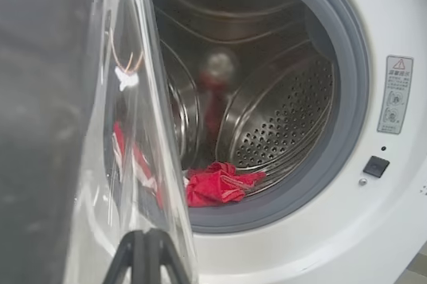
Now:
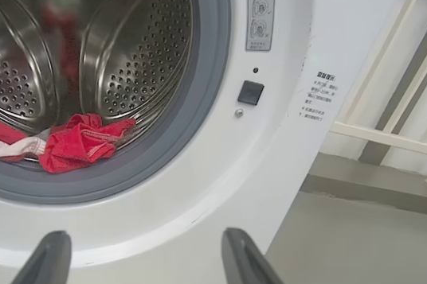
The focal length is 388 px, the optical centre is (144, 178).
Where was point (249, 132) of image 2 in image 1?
[370, 200]
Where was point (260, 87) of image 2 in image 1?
[385, 162]
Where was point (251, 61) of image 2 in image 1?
[380, 140]
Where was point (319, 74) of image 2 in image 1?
out of view
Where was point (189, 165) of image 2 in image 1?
[309, 220]
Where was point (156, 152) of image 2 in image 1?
[282, 203]
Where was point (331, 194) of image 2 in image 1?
out of view
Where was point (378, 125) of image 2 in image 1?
out of view
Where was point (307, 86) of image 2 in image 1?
out of view
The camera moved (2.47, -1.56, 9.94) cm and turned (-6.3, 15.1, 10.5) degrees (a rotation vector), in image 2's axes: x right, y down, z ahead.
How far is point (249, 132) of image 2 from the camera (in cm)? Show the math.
In image 1: (370, 200)
Lens distortion: small
Corrected for the turn = (370, 200) rotated by (6.3, -15.1, -10.5) degrees = (246, 129)
Parallax in x = 246 − 249 = -3 px, too small to triangulate
Estimated depth ≈ 40.0 cm
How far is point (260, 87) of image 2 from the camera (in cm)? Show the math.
In image 1: (385, 162)
Lens distortion: small
Corrected for the turn = (385, 162) rotated by (6.3, -15.1, -10.5) degrees = (254, 92)
Parallax in x = 254 − 260 = -6 px, too small to triangulate
Estimated depth ≈ 37.5 cm
